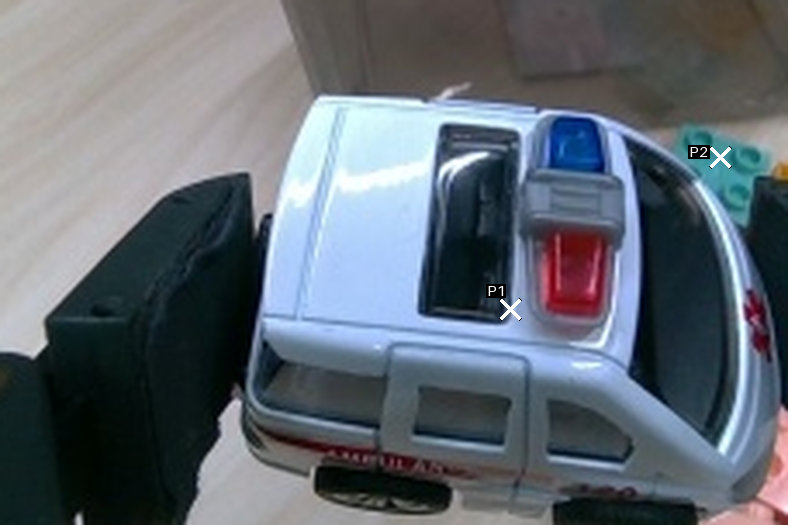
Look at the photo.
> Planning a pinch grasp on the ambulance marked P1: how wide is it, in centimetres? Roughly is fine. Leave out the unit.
6
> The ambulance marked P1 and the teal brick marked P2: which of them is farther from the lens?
teal brick
